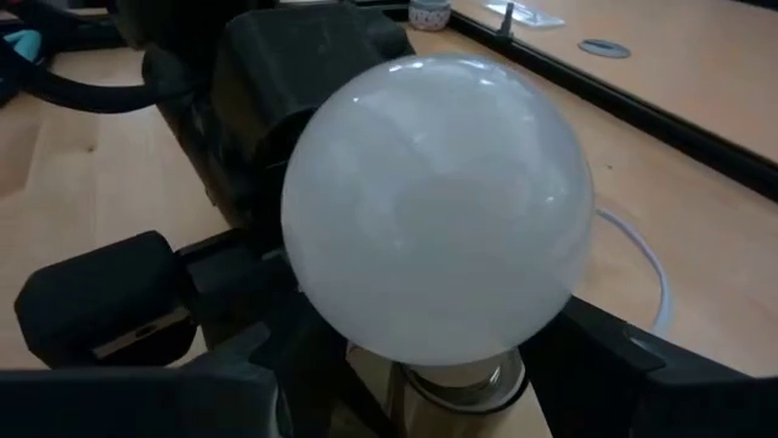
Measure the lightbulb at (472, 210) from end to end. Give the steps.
Physical span ≈ 5.8 cm
Edges: (281, 210), (592, 210)
Span in the image = 592 - 281 = 311 px
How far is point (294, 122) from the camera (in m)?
0.096
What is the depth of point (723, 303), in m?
0.236
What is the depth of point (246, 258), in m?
0.131
